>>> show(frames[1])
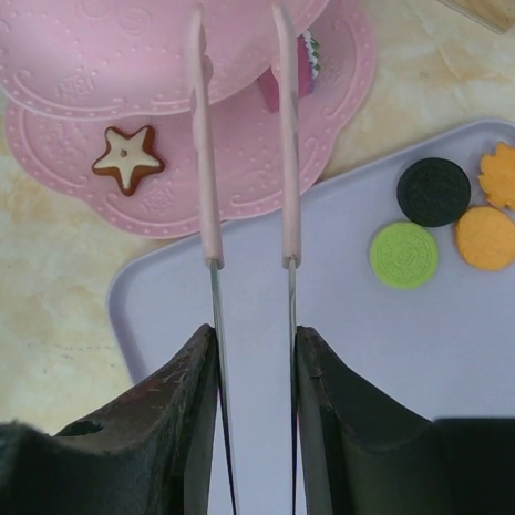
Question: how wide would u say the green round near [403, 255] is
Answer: 4.5 centimetres

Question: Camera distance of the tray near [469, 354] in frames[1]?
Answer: 31.6 centimetres

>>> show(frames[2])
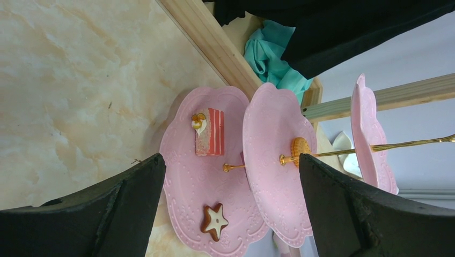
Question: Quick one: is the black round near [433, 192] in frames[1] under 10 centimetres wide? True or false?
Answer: true

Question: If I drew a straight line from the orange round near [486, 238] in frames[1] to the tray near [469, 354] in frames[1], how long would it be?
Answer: 7.8 centimetres

